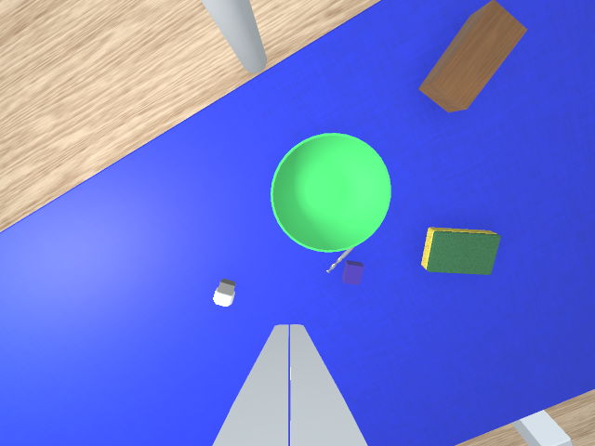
Operator: Tell me the distance from the viewpoint to the sponge seen at (460, 251).
Robot: 0.424 m.
Operator: Is the separation between the bowl seen at (330, 192) and the camera under 0.63 m?
Robot: Yep.
Operator: Distance of the plug seen at (225, 293) from the lens?
Robot: 0.444 m.
Operator: Give the range difference of pixel (495, 303) relative to pixel (481, 81).
Robot: 0.132 m.
Operator: depth check: pixel (3, 421) beyond the block seen at (352, 272)?
Robot: Yep.
